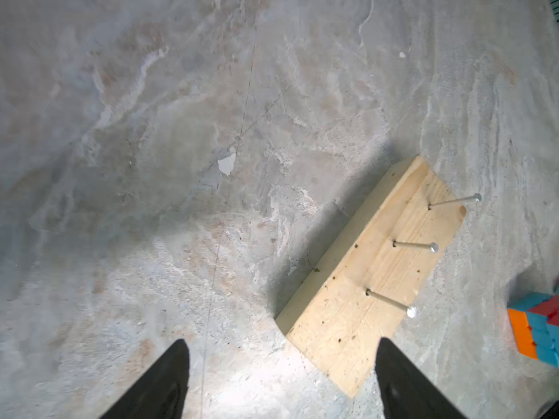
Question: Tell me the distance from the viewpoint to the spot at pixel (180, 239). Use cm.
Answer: 20.4 centimetres

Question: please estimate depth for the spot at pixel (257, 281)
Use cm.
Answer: 21.5 centimetres

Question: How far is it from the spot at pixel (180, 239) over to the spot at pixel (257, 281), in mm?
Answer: 76 millimetres

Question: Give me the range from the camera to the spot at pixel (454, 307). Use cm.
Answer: 26.6 centimetres

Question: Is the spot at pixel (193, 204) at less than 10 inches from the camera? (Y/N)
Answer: Y

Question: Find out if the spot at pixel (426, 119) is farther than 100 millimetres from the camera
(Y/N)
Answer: Y

